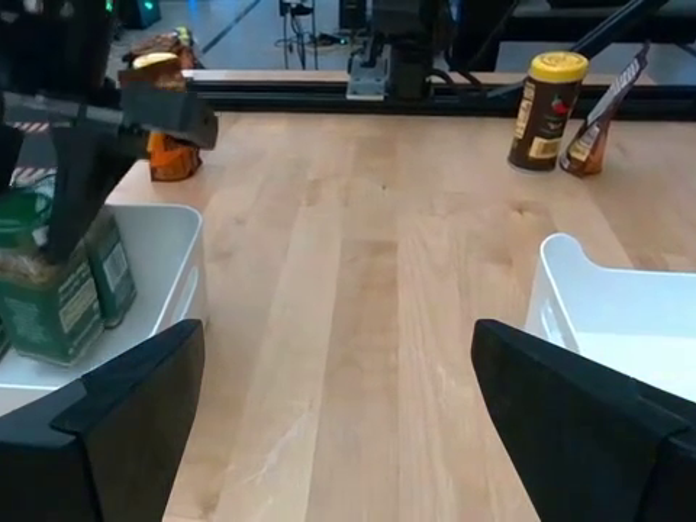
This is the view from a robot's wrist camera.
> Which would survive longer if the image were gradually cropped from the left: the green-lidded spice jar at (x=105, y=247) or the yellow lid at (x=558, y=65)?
the yellow lid
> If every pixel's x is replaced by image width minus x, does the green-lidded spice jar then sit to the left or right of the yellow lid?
right
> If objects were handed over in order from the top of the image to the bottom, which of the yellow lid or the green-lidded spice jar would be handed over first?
the yellow lid
